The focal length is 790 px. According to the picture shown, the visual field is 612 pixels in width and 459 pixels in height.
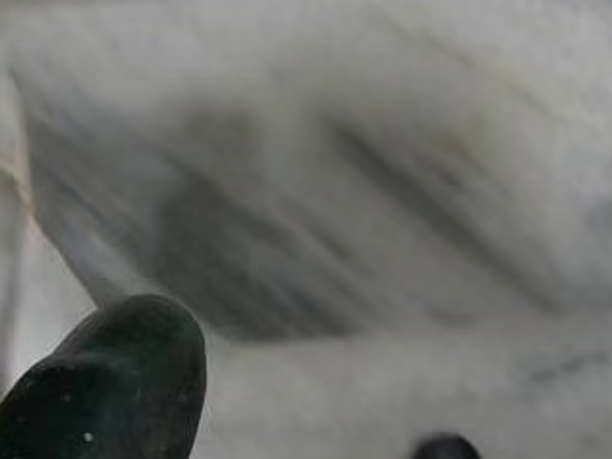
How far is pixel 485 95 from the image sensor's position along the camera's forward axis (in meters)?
0.672

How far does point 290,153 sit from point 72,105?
191mm

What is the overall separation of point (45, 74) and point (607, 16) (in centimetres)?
48.9

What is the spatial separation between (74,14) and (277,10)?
0.577ft

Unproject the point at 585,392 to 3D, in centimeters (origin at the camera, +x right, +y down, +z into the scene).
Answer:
(22.9, 13.3, 61.7)

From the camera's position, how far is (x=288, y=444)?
0.632 m

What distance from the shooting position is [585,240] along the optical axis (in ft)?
2.102

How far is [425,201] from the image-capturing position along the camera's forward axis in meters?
0.659

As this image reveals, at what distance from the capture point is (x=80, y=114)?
70.1 cm

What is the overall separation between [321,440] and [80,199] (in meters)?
0.286

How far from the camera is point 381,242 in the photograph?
2.150 feet

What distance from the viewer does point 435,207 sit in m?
0.657

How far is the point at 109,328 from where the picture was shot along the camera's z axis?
0.293ft

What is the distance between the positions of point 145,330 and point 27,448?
0.024m

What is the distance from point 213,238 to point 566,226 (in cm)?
29.6

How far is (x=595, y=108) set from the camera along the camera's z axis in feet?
2.170

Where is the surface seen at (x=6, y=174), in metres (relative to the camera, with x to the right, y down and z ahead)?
(-0.249, -0.045, 0.698)

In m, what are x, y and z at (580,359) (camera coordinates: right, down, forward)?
(0.225, 0.106, 0.622)
